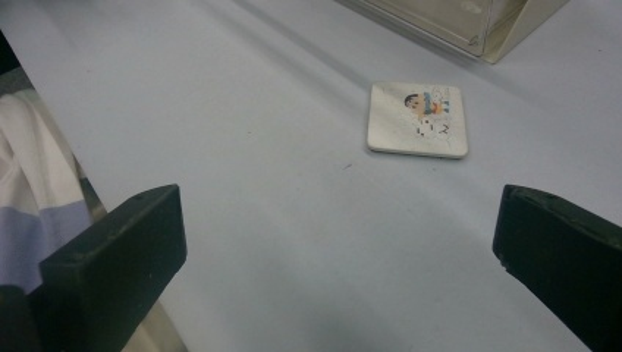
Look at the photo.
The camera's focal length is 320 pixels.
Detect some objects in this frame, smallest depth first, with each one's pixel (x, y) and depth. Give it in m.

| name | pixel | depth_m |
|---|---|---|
| white and purple cloth | [43, 206] | 0.185 |
| white square coaster | [404, 118] | 0.200 |

